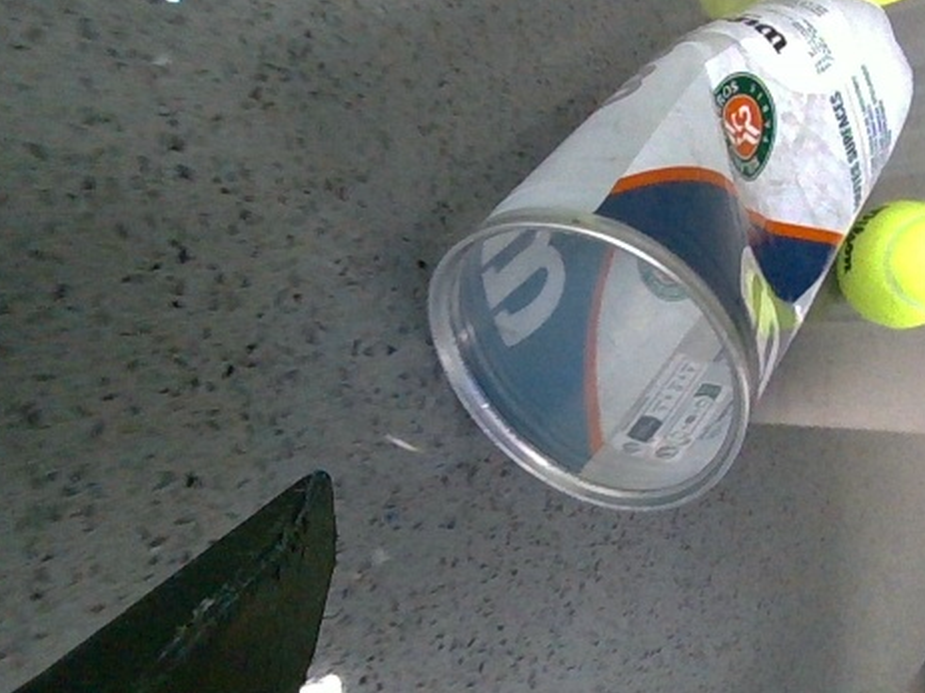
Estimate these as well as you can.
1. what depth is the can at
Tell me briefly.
Close to 0.146 m.
